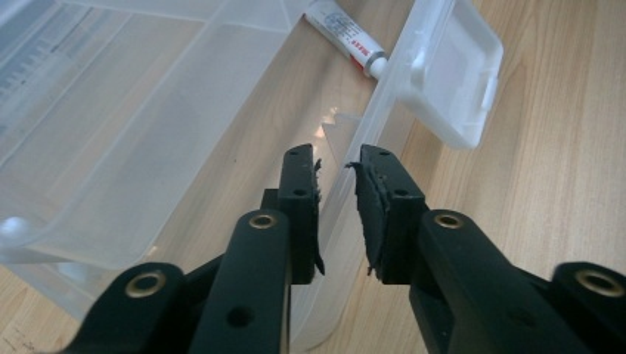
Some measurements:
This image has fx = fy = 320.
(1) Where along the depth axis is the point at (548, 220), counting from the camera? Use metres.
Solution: 0.178 m
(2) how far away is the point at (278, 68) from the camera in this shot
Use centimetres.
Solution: 28.2 cm
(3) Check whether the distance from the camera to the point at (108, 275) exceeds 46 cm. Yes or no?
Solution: No
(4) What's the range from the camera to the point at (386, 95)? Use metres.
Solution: 0.130 m
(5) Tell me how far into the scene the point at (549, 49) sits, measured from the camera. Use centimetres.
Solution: 22.6 cm
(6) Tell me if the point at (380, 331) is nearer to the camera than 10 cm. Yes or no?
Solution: No
